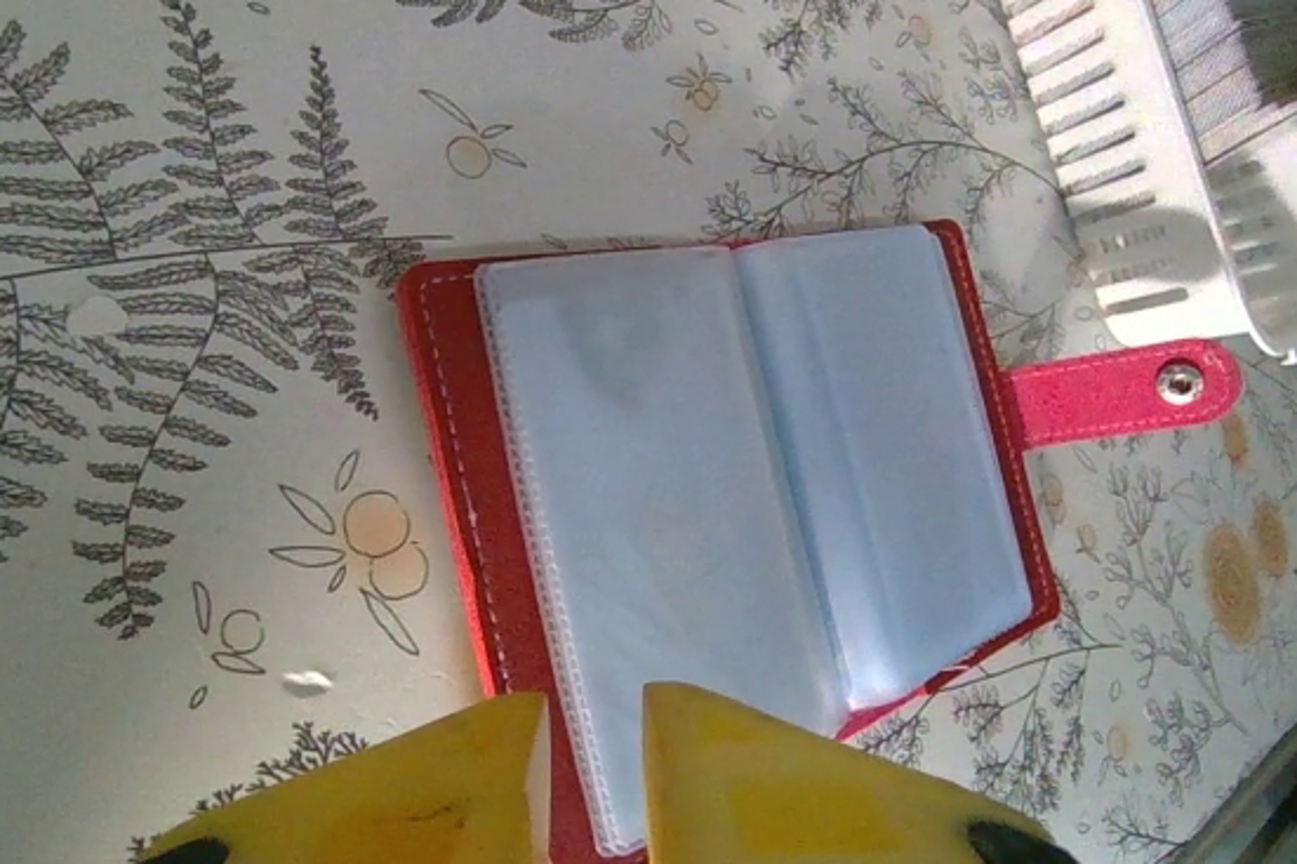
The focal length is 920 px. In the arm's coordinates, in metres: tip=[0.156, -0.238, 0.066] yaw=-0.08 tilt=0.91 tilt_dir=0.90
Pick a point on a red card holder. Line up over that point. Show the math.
Red card holder: pixel (1166, 384)
Where the gripper would land: (387, 707)
Error right in the picture ≈ 0.175 m
Error up in the picture ≈ 0.067 m
Picture right, in the arm's axes = (cos(yaw), sin(yaw)) = (cos(-0.08), sin(-0.08)) = (0.997, -0.080)
Picture up, in the arm's axes = (-sin(yaw), cos(yaw)) = (0.080, 0.997)
Move = error right · picture right + error up · picture up = 0.175 · (0.997, -0.080) + 0.067 · (0.080, 0.997) = (0.180, 0.053) m
Target = tip + move = (0.156, -0.238) + (0.180, 0.053) = (0.336, -0.185) m
Length of the move = √(0.180² + 0.053²) = 0.188 m
Lined up to begin with (within 0.02 m)? 0.188 ≥ 0.02, so no
